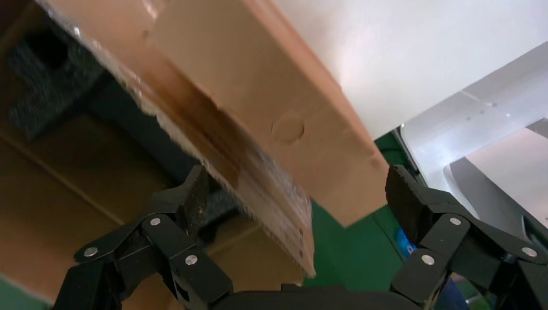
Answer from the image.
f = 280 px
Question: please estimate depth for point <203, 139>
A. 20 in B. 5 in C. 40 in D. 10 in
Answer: D

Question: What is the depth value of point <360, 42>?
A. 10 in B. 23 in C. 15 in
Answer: C

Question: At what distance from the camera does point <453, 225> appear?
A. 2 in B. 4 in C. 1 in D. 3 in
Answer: B

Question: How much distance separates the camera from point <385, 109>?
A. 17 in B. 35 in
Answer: A

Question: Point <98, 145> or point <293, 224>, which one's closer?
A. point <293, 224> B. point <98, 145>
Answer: A

